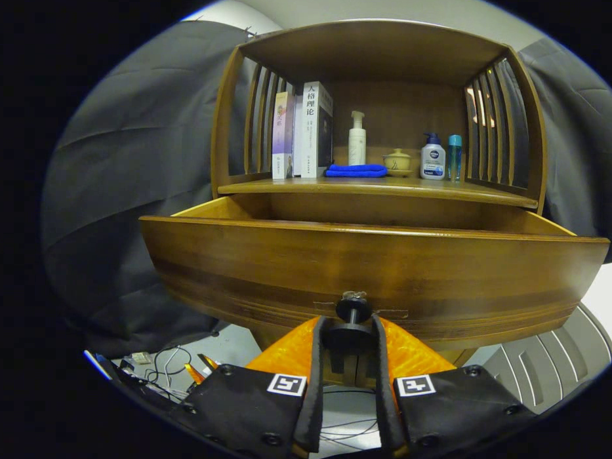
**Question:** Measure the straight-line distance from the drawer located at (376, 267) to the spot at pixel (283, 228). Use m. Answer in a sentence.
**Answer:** As the crow flies, the drawer located at (376, 267) to the spot at pixel (283, 228) is 0.07 m.

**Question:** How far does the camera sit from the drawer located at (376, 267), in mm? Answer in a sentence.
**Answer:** The depth of the drawer located at (376, 267) is 137 mm.

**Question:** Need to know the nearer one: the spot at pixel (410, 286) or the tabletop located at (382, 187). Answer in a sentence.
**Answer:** Weighing the spot at pixel (410, 286) against the tabletop located at (382, 187) for camera distance, the nearer is the spot at pixel (410, 286).

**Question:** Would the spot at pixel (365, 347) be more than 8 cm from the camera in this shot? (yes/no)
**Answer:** Yes

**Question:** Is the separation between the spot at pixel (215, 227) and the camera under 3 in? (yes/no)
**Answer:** No

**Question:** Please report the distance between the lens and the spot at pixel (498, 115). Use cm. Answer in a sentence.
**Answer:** The spot at pixel (498, 115) lies at roughly 24 cm from the camera.

